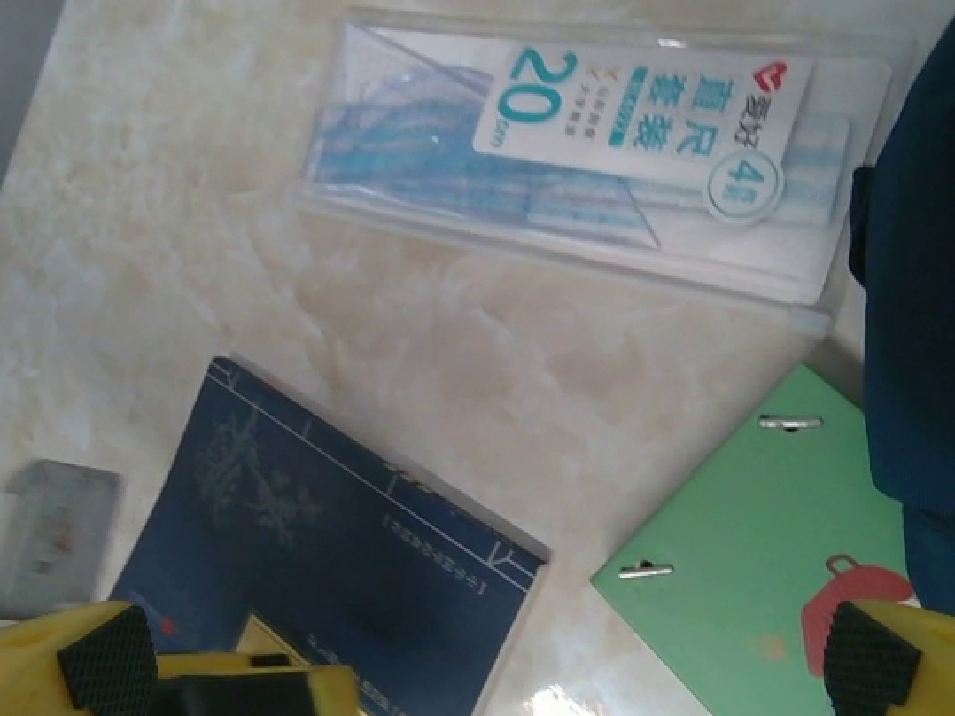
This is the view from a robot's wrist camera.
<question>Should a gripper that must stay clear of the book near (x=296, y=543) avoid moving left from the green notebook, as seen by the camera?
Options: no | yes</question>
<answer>yes</answer>
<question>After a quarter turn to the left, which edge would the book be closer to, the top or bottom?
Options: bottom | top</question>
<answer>bottom</answer>
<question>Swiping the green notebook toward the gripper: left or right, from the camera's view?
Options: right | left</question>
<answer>left</answer>
